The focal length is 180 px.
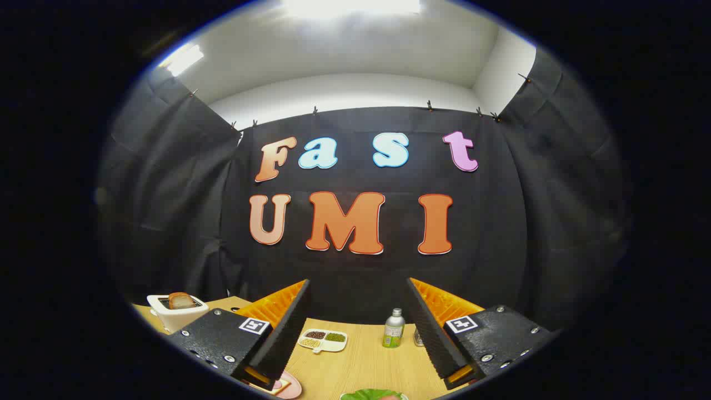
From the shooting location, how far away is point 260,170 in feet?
3.51

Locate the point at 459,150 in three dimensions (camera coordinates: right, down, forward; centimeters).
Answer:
(57.4, -37.5, 90.2)

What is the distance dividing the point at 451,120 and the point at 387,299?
1264 millimetres

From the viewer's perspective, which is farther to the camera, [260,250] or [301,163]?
[301,163]

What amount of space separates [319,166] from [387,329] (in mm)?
931

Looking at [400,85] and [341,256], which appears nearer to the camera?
[341,256]

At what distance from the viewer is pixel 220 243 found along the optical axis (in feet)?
3.10

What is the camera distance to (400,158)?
915 mm

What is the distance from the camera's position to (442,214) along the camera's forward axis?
790mm

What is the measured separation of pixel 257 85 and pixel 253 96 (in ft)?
1.01

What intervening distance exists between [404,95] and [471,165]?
1.51 meters

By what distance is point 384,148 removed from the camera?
950 millimetres

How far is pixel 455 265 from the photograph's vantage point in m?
0.71

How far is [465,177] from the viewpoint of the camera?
83.8 centimetres

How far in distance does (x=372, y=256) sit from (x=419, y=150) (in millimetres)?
679

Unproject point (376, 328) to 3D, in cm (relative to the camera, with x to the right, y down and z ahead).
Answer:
(6.4, 57.3, 59.0)

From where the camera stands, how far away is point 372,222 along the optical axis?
82.0cm

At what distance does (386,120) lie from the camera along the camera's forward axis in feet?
3.41

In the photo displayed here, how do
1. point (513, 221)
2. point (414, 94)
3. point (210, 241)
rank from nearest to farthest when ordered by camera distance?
point (513, 221) → point (210, 241) → point (414, 94)

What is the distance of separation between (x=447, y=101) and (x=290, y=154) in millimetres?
1969

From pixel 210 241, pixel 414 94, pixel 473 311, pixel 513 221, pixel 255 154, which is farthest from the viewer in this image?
pixel 414 94

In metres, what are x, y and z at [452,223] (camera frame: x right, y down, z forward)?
(0.429, 0.088, 0.777)
